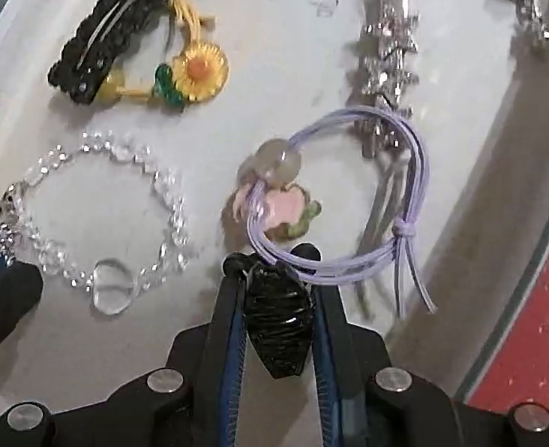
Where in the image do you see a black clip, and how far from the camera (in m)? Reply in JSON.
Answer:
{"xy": [278, 330], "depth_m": 0.116}

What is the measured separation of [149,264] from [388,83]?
0.311 ft

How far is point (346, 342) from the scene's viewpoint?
0.294 ft

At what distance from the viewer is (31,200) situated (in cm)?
17.0

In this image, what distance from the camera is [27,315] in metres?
0.17

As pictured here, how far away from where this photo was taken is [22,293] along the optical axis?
0.15 meters

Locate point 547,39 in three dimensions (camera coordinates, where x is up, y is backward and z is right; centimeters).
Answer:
(5.4, -11.4, 8.4)

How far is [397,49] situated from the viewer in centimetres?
12.4

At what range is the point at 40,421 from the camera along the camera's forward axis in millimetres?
65

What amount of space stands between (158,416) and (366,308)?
73mm

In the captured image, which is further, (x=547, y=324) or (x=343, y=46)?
(x=343, y=46)

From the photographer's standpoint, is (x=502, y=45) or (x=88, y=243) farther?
(x=88, y=243)

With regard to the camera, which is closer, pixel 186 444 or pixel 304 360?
pixel 186 444

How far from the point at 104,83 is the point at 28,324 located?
101 mm

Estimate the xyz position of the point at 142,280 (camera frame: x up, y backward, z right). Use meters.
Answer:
(-0.020, -0.150, -0.044)

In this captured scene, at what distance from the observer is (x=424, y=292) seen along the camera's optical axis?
0.12m

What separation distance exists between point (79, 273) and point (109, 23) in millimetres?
91

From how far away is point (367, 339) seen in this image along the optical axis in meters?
0.09
